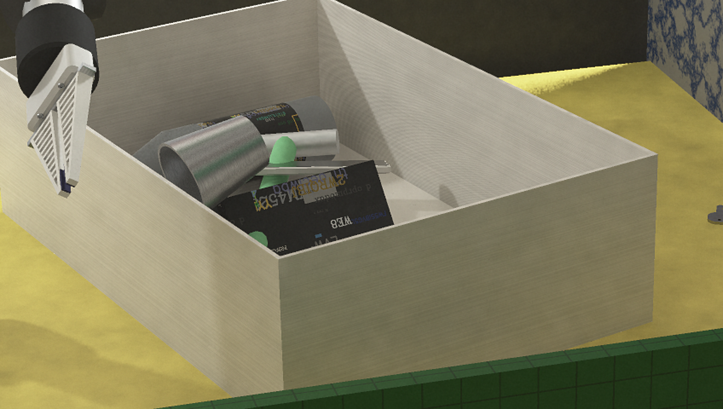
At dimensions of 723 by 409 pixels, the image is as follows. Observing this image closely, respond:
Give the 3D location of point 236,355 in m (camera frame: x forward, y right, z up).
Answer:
(1.905, -0.109, -0.132)

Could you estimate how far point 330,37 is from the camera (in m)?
2.44

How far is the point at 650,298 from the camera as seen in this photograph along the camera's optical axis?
2.04 meters

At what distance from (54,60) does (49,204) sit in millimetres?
444

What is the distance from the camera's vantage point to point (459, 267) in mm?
1900

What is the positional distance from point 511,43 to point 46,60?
1031mm

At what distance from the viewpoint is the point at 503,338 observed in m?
1.96

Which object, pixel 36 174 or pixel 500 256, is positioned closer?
pixel 500 256

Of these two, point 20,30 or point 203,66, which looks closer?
point 20,30

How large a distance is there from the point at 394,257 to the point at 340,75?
62.0cm

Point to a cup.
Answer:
(214, 159)

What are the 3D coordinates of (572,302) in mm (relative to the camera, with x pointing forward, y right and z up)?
(1987, 193, -90)

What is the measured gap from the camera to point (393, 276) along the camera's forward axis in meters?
1.86

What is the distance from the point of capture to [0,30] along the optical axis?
2541 mm

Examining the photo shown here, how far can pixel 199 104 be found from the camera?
2413mm

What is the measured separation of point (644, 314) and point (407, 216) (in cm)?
33.8

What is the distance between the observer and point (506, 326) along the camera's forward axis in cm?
195.3

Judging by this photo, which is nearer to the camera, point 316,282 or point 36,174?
point 316,282
